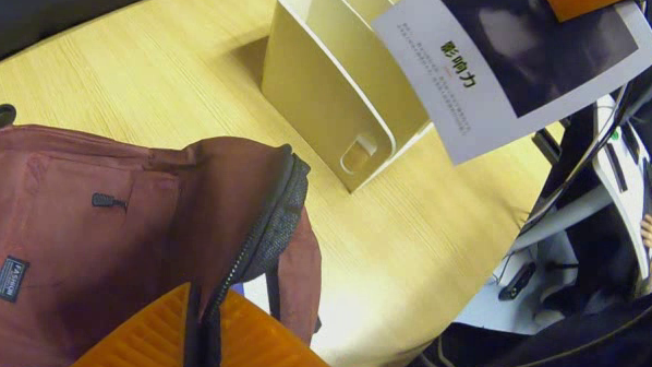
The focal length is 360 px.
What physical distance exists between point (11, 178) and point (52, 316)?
0.540ft

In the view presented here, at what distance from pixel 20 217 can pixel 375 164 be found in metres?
0.385

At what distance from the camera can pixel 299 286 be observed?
328mm

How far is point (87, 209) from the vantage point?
276 mm

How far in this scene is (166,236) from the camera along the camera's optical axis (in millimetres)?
297

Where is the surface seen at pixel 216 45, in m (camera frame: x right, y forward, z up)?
(-0.173, 0.529, 0.268)

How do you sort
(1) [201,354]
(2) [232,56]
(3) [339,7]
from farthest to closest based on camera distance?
1. (2) [232,56]
2. (3) [339,7]
3. (1) [201,354]

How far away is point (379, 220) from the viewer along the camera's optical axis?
49.0 cm

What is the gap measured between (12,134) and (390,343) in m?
0.544

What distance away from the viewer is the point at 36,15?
0.339 metres

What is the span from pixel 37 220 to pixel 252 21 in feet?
1.761

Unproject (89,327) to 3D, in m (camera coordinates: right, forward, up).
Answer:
(-0.195, 0.238, -0.157)

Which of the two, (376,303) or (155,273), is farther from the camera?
(376,303)

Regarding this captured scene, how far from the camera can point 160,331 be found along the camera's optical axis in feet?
0.317

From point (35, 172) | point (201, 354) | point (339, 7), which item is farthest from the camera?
point (339, 7)

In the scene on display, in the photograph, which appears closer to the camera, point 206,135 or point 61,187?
point 61,187

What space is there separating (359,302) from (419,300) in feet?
0.326

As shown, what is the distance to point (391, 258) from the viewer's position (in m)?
0.474

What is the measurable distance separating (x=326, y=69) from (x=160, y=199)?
0.241m

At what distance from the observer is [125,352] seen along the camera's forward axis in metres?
0.080

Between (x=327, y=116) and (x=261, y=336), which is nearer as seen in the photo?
(x=261, y=336)

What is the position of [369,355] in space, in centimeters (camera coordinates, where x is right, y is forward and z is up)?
(7.8, 41.0, -25.0)

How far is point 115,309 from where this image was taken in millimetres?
256
